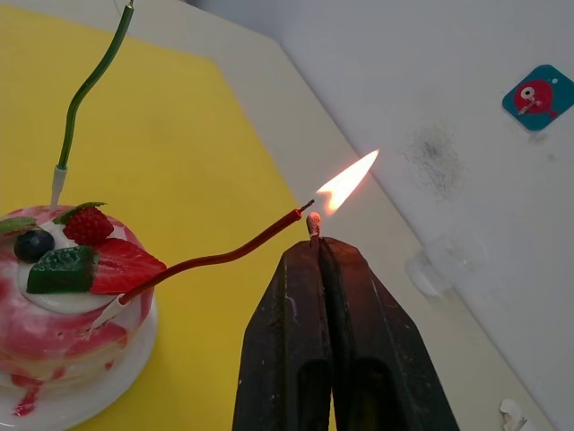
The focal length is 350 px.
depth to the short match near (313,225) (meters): 0.109
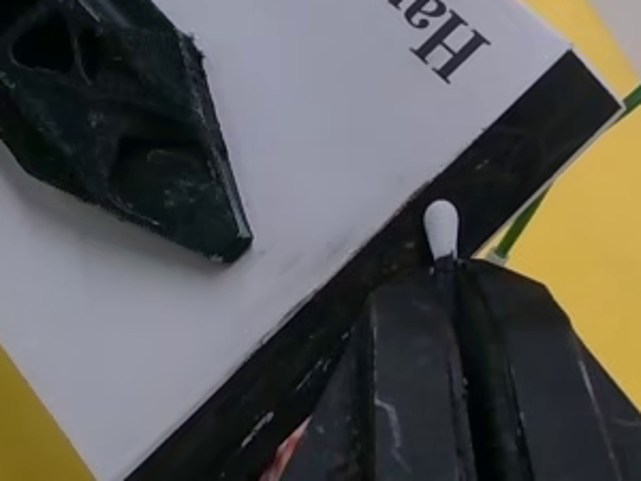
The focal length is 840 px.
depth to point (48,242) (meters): 0.120
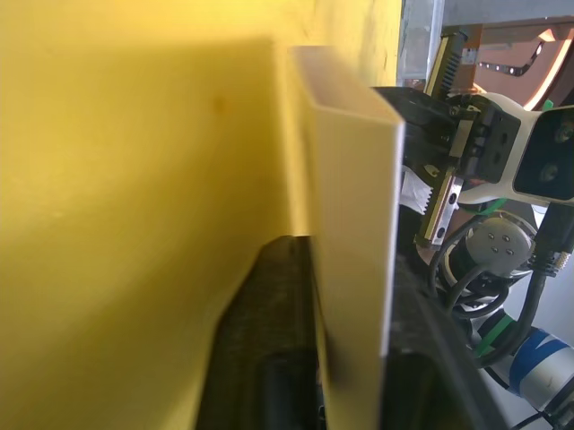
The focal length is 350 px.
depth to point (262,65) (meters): 0.099
